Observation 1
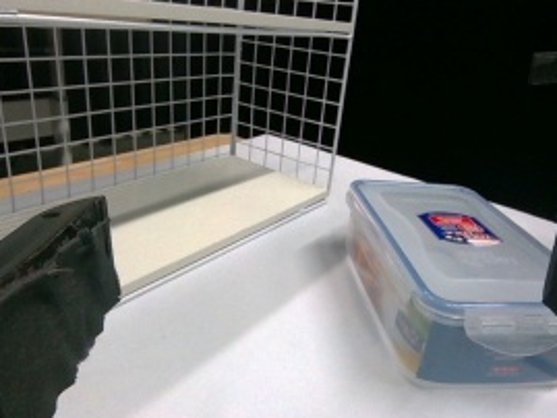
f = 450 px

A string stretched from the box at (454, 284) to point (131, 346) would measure 20 cm.
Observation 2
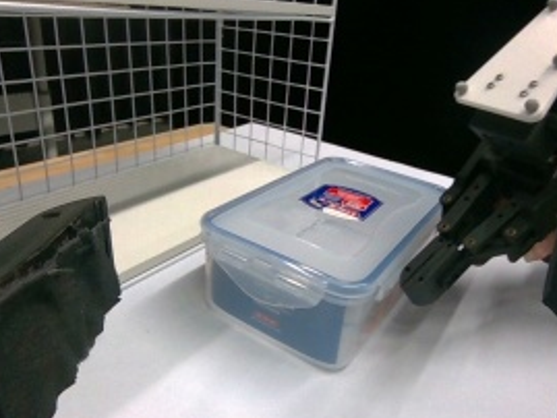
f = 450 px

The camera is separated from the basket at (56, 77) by 43 cm.
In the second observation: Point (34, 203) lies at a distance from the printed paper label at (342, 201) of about 28 cm.
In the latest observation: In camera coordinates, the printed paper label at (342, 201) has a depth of 33 cm.
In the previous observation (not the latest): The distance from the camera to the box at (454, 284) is 26 cm.
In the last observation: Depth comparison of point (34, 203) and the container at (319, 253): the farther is point (34, 203).
